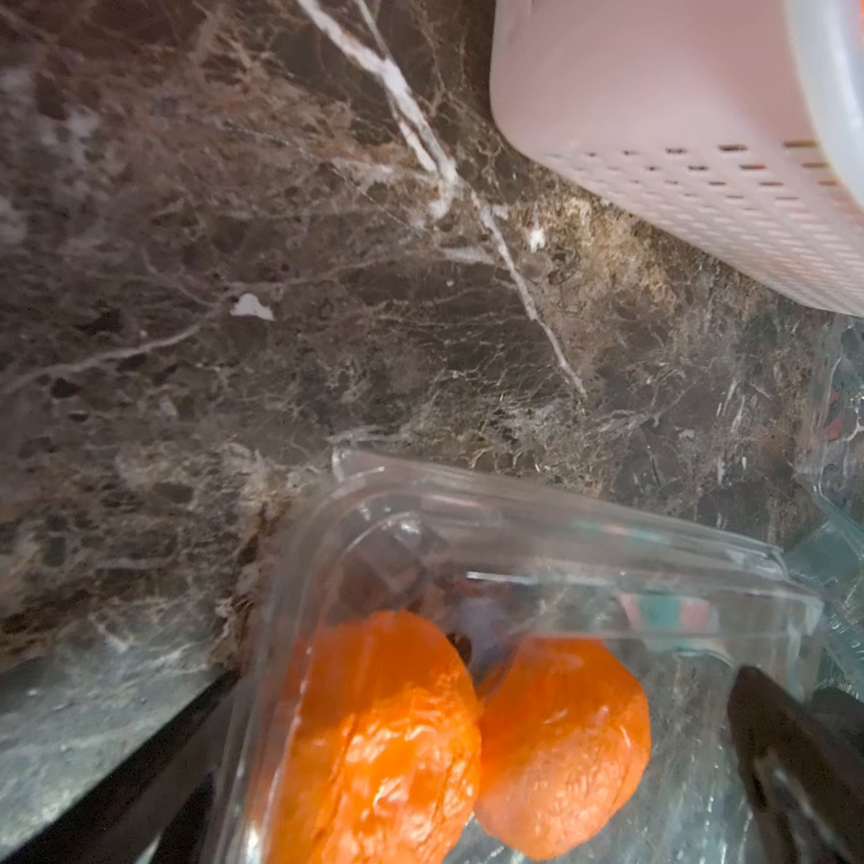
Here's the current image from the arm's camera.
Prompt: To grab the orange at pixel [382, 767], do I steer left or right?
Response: Should be left.

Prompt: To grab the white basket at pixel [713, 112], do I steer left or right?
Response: Should be right.

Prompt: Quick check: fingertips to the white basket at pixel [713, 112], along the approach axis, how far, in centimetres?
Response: 5 centimetres ahead.

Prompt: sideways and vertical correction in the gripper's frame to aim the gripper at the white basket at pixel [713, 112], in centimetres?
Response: Move the gripper 4 centimetres to the right and 10 centimetres up.

